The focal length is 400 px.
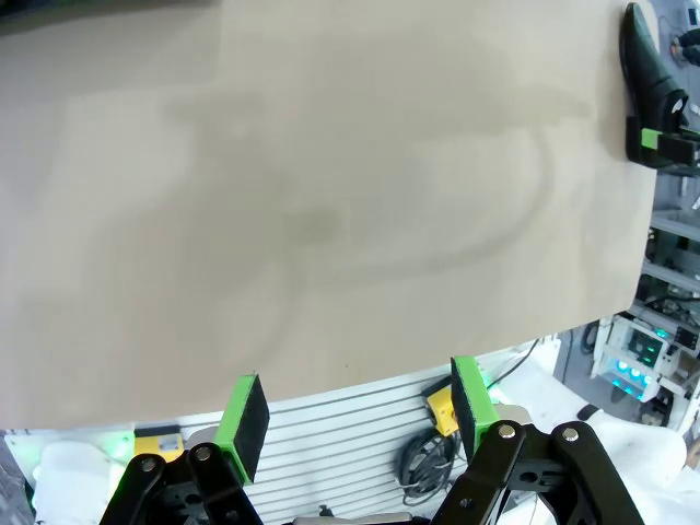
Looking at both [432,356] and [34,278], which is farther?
[432,356]

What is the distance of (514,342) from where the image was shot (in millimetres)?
529

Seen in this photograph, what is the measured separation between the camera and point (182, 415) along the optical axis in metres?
0.37

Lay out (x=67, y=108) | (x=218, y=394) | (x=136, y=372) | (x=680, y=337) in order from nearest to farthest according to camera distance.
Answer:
1. (x=67, y=108)
2. (x=136, y=372)
3. (x=218, y=394)
4. (x=680, y=337)

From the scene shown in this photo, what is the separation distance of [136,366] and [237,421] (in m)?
0.29

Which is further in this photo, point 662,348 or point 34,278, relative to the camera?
point 662,348

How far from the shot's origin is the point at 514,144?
428 mm

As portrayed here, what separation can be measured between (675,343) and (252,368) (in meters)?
2.38

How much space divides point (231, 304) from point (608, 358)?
261.5 centimetres

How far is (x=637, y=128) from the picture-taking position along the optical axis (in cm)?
47.9

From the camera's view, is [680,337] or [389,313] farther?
[680,337]

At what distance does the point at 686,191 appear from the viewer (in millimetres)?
1921

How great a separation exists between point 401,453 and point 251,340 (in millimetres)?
474

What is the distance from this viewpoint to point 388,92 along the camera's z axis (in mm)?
355

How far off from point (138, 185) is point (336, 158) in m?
0.18

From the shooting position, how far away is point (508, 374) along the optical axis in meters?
0.71

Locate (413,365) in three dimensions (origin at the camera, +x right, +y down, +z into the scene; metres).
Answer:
(0.075, 0.117, 0.468)

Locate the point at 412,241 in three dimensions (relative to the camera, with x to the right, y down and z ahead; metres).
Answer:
(0.064, -0.029, 0.415)

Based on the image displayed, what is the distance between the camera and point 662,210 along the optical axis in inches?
77.84

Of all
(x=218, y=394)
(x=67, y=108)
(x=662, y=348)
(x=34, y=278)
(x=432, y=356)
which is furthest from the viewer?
(x=662, y=348)

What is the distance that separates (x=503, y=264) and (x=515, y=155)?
135mm

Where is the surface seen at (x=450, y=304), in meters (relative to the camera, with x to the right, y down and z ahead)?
(0.116, 0.042, 0.460)

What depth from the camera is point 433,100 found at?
1.228 ft
